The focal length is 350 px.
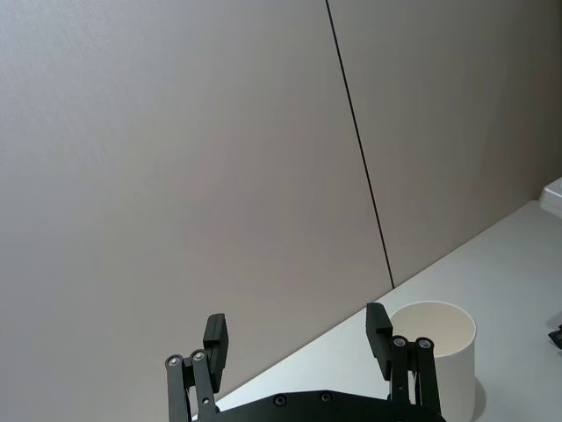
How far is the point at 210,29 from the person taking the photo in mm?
425

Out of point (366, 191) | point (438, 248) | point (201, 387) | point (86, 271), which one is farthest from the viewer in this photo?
point (438, 248)

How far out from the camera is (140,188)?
0.413m

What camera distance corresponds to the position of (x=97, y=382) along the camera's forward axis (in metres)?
0.418

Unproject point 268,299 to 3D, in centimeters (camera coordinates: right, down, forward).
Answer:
(-2.1, 13.9, 51.6)

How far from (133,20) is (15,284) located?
31.5 cm

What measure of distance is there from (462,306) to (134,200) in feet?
1.623

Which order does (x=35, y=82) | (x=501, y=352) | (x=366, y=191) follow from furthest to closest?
1. (x=366, y=191)
2. (x=501, y=352)
3. (x=35, y=82)

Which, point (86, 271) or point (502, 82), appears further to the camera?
point (502, 82)

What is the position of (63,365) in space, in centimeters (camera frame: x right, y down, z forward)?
(-25.4, 18.5, 39.8)

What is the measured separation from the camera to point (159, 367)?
0.452m

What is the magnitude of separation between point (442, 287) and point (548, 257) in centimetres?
18.9

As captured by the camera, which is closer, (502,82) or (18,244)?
(18,244)

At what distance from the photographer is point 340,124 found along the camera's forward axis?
0.531 m

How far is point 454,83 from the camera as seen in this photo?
2.044 feet

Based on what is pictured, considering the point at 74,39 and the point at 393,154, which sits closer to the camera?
the point at 74,39

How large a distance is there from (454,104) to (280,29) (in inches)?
14.24

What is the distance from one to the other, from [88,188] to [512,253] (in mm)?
682

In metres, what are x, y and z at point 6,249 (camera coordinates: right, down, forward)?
(-0.289, 0.045, 0.359)

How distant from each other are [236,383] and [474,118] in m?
0.632

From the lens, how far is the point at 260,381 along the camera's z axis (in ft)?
1.669

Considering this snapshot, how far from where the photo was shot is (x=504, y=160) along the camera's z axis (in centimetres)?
72.0

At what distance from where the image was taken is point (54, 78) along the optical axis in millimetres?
359
